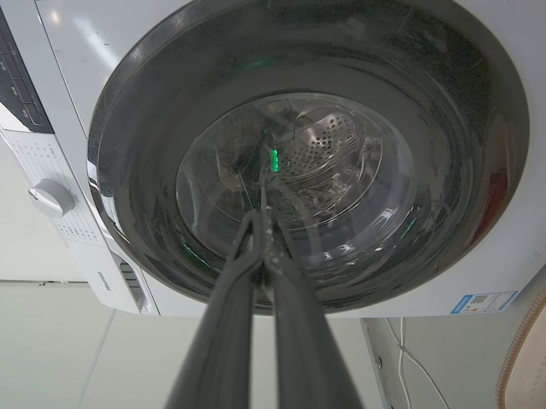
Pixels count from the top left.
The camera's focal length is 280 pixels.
Please determine whether the surface at <297, 68> is closer to the camera than the surface at <209, 221>. Yes or no? Answer: yes
Which object lies further away from the lens, the surface at <113, 44> or the surface at <352, 238>? Answer: the surface at <352, 238>
Give me the depth of the surface at <115, 16>. I need it in centimeters. Answer: 23.4cm
In this image, is the surface at <394, 102> over 20cm away from the camera? Yes or no? Answer: yes
Compute the depth of the surface at <87, 92> in camera coordinates. I need it in centimeters. Answer: 27.3cm
